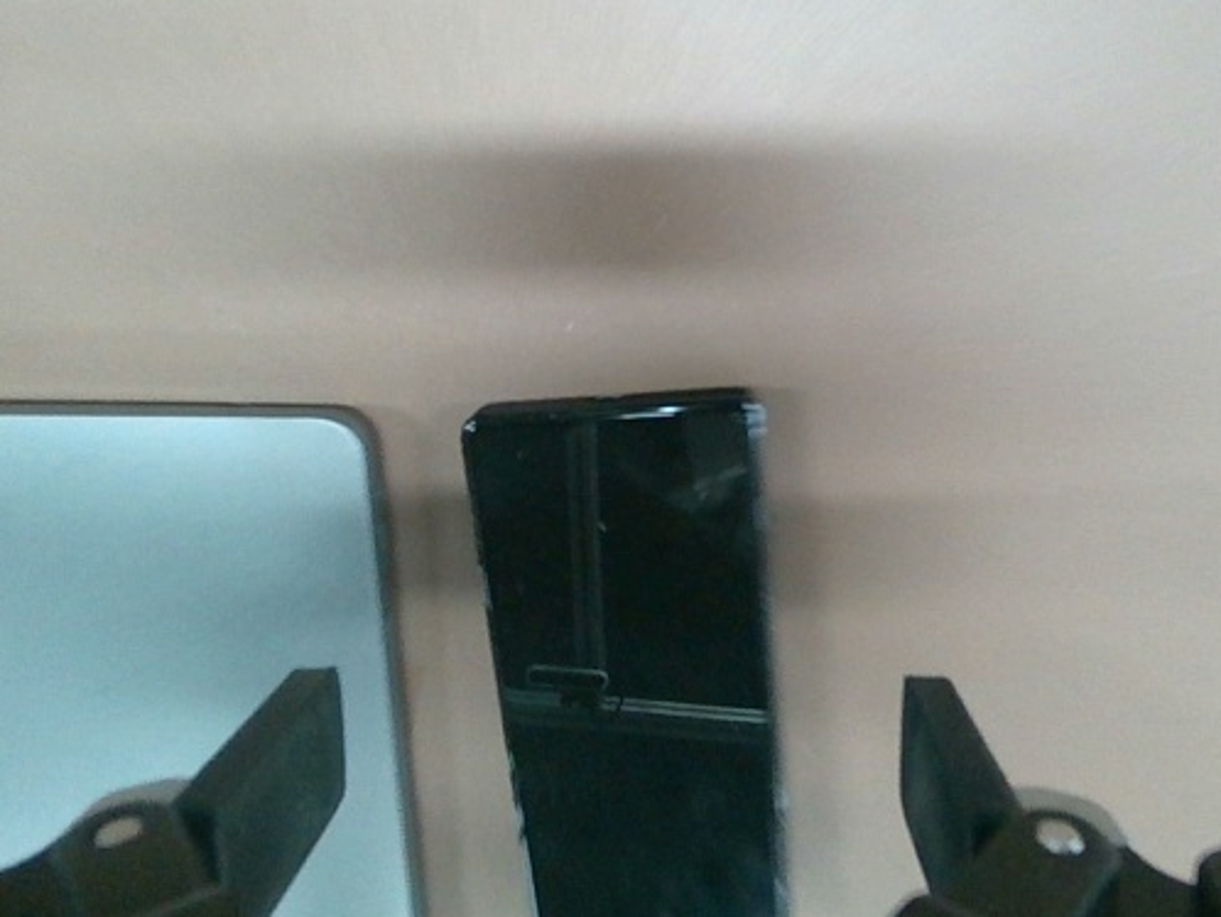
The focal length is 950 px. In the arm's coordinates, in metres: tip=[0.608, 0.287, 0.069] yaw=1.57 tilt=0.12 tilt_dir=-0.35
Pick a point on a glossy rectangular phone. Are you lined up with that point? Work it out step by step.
Glossy rectangular phone: pixel (621, 518)
Going straight down, the gripper lands at: (656, 552)
Error right in the image ≈ -0.008 m
Error up in the image ≈ 0.008 m
Image right, in the arm's axes = (cos(yaw), sin(yaw)) = (cos(1.57), sin(1.57)) = (0.001, 1.000)
Image up, in the arm's axes = (-sin(yaw), cos(yaw)) = (-1.000, 0.001)
Move = error right * image right + error up * image up = -0.008 * (0.001, 1.000) + 0.008 * (-1.000, 0.001) = (-0.008, -0.008) m
Goal = tip + move = (0.608, 0.287) + (-0.008, -0.008) = (0.600, 0.279) m
Length of the move = sqrt((-0.008)^2 + (-0.008)^2) = 0.011 m
Lined up (within 0.02 m)? 0.011 < 0.02, so yes
